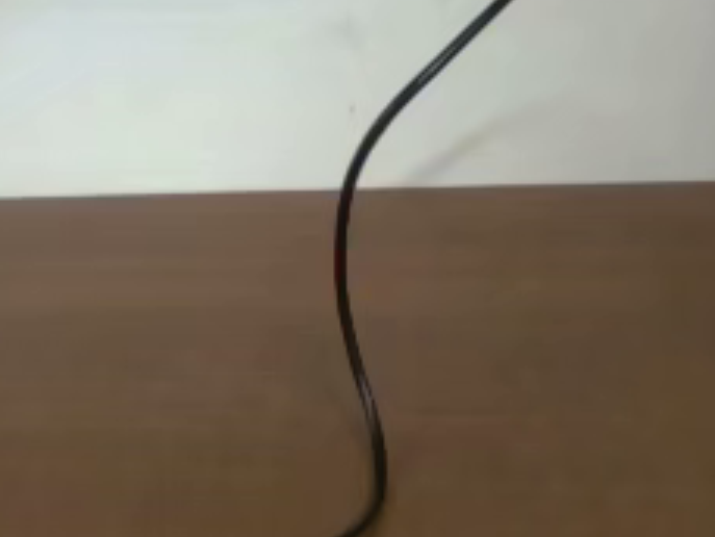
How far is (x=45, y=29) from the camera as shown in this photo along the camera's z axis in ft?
2.000

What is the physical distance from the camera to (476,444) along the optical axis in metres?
0.403

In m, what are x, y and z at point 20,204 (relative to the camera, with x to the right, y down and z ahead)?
(-0.221, -0.042, 0.652)

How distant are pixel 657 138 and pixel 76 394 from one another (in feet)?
1.194

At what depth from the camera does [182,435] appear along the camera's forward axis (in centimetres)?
41.9

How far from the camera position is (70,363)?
47.6 cm

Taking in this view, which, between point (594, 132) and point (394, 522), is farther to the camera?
point (594, 132)

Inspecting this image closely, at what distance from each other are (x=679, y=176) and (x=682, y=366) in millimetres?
203

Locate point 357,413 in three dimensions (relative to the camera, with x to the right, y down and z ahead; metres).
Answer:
(-0.001, 0.061, 0.427)

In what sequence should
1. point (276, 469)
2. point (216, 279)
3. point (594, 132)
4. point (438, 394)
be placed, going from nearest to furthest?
point (276, 469)
point (438, 394)
point (216, 279)
point (594, 132)

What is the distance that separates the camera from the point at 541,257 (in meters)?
0.543

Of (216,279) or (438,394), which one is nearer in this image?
(438,394)

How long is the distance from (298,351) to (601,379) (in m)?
0.136

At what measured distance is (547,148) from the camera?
2.021 feet

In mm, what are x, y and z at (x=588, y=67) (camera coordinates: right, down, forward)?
(130, -114, 592)

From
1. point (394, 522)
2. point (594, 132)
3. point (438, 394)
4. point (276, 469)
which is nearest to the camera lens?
point (394, 522)

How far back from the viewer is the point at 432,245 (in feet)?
1.847

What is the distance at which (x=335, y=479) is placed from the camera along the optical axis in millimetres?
389

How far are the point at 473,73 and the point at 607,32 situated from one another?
77 mm

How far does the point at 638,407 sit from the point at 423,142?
253mm

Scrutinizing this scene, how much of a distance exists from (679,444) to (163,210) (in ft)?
1.165

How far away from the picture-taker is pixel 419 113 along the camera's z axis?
0.614 meters
